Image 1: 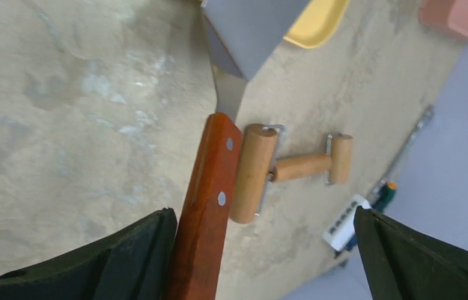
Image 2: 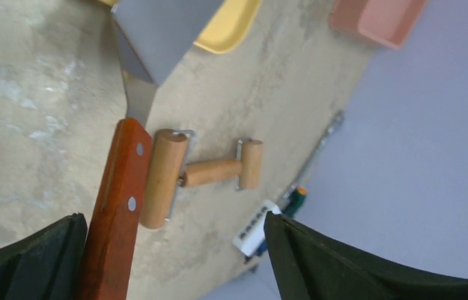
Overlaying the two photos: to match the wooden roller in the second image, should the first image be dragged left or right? left
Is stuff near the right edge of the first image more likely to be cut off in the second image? no
